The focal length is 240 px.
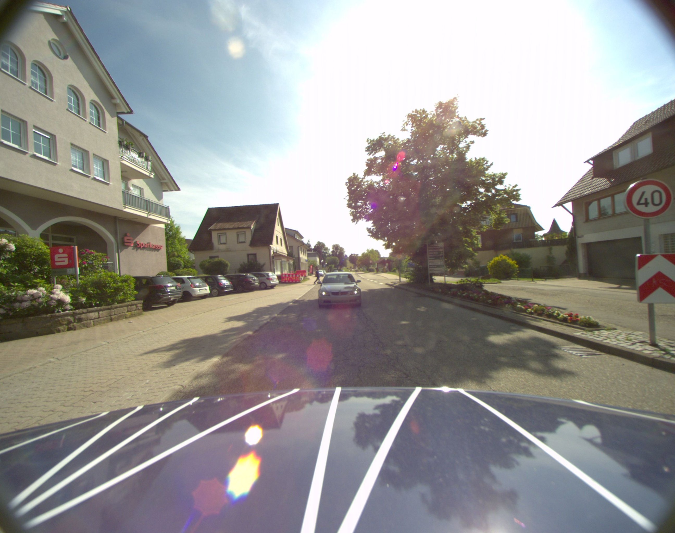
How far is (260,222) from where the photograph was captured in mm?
30521

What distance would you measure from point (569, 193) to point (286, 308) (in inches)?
871

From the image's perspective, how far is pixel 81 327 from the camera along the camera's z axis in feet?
23.4

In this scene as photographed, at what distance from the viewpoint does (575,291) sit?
489 inches

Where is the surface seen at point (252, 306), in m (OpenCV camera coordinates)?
(-4.29, 1.86, 11.86)

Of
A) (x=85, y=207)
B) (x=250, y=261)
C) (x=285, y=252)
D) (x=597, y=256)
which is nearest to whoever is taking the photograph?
(x=85, y=207)

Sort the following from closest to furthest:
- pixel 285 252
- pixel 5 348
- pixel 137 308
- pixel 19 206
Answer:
pixel 5 348 → pixel 137 308 → pixel 19 206 → pixel 285 252

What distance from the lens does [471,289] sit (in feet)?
34.8

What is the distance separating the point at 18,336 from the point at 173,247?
3890 centimetres

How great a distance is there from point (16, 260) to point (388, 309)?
12.2 m

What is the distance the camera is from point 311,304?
37.6 feet

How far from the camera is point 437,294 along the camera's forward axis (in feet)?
38.2

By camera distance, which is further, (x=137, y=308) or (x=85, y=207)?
(x=85, y=207)

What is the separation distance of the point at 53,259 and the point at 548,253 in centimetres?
4652

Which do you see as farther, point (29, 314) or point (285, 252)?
point (285, 252)

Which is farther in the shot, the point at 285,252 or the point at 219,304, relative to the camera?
the point at 285,252

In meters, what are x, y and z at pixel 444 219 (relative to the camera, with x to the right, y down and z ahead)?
(7.18, -3.39, 16.14)

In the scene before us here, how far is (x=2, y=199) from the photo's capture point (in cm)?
977

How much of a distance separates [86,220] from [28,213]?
2.50 meters

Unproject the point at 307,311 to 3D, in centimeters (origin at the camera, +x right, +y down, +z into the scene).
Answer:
(-125, 174, 964)

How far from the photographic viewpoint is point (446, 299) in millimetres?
10392

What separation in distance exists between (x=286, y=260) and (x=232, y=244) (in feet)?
22.3

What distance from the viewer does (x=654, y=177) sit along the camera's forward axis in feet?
39.3
